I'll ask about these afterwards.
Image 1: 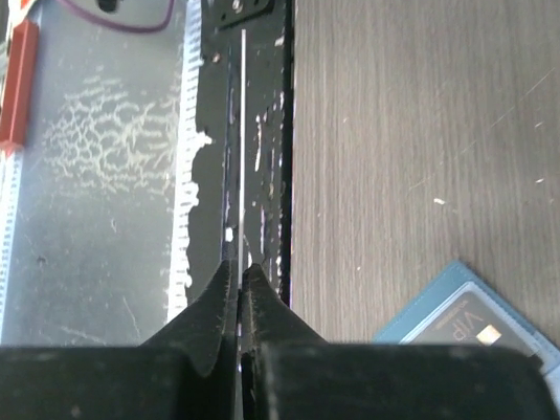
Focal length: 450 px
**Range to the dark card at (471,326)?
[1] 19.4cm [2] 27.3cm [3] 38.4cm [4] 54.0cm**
[2] 27.3cm

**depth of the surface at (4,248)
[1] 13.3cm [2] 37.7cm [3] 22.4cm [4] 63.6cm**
[4] 63.6cm

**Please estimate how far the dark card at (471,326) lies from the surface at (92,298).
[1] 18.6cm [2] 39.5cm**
[2] 39.5cm

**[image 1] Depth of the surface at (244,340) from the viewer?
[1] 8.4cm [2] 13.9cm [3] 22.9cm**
[1] 8.4cm

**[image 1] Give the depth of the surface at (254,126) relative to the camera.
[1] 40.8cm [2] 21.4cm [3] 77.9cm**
[1] 40.8cm

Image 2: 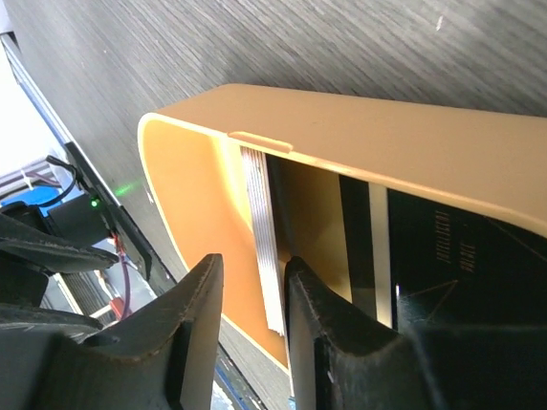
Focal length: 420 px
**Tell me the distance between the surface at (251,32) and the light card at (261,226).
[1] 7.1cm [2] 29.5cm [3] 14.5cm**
[1] 7.1cm

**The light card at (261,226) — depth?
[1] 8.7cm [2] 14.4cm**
[2] 14.4cm

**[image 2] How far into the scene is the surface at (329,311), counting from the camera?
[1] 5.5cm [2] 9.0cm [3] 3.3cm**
[2] 9.0cm

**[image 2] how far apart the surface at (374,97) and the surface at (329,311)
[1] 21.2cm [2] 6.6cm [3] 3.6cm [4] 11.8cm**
[2] 6.6cm

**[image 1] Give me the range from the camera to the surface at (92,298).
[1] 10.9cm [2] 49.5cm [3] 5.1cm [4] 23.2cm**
[2] 49.5cm

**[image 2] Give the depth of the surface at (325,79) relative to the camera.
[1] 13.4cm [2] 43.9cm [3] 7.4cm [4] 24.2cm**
[1] 13.4cm

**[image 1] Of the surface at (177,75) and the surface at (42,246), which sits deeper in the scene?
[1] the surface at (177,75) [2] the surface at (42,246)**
[2] the surface at (42,246)

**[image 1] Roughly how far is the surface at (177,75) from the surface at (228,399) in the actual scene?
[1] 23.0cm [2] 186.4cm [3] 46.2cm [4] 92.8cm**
[3] 46.2cm

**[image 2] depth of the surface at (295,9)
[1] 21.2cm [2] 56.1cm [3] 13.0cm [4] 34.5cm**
[3] 13.0cm

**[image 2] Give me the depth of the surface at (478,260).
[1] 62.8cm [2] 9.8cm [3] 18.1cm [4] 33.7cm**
[2] 9.8cm

